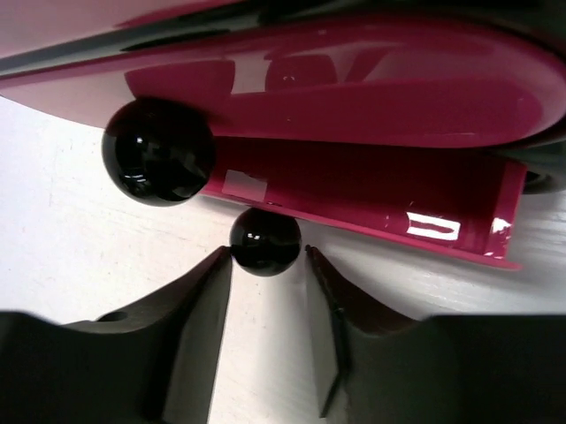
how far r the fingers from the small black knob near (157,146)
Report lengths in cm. 7.2
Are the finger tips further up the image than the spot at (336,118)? no
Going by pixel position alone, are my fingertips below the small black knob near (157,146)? yes
